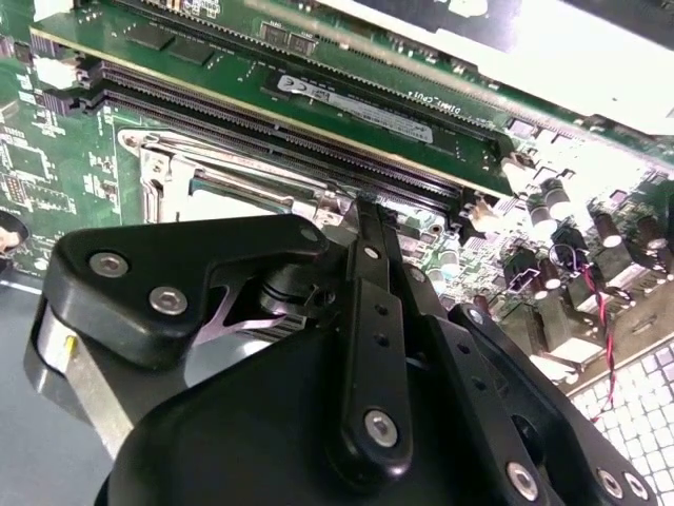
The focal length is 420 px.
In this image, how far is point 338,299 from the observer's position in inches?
4.26

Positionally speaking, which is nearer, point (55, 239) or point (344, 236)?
point (344, 236)

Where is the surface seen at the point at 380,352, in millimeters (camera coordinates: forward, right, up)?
(78, 8, -19)

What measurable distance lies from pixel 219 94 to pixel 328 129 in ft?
0.096

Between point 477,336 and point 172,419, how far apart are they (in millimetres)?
80

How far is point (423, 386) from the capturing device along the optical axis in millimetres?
86

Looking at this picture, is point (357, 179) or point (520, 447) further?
point (357, 179)

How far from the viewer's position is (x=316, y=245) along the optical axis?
0.372 ft

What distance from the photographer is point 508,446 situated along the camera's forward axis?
6.9cm

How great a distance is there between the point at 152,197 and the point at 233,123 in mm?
51

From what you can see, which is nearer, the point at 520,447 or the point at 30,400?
the point at 520,447

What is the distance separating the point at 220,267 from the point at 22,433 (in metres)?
0.177

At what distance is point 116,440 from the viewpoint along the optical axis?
0.217ft

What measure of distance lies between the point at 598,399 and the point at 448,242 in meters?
0.090

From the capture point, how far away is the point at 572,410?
0.303 feet

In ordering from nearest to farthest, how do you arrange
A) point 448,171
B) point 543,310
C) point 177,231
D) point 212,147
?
1. point 177,231
2. point 448,171
3. point 212,147
4. point 543,310

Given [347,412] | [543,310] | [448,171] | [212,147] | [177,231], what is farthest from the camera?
[543,310]

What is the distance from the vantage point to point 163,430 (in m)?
0.055

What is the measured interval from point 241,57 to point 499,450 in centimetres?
11.9

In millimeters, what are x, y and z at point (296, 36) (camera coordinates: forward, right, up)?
(125, -12, 65)

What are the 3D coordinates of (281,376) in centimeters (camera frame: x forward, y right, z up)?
(7.2, -0.9, -2.2)

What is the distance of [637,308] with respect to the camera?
0.541 ft

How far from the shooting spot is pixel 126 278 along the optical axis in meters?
0.072
